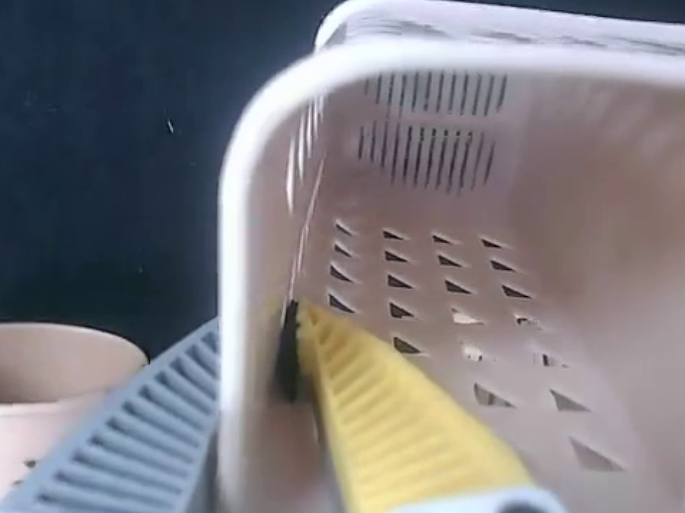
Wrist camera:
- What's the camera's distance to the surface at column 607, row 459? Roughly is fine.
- ~0.14 m.
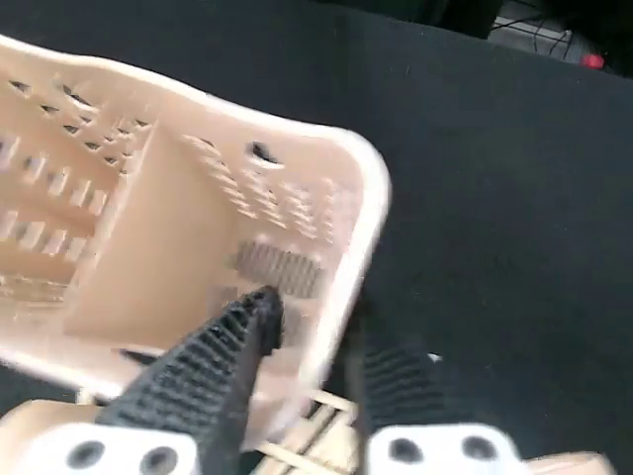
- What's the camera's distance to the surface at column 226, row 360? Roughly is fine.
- ~0.10 m.
